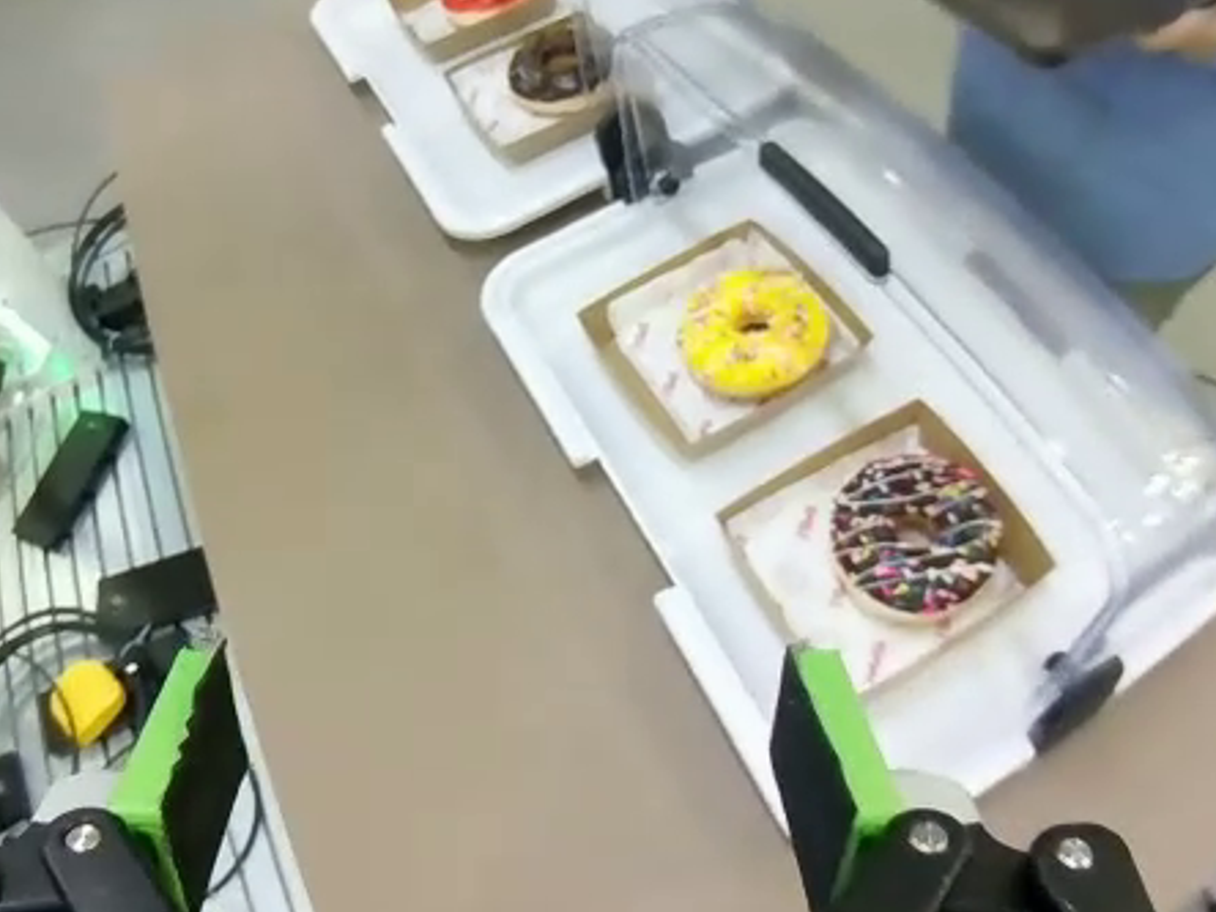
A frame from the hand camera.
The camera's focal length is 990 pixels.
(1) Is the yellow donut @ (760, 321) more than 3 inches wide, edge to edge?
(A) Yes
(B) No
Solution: A
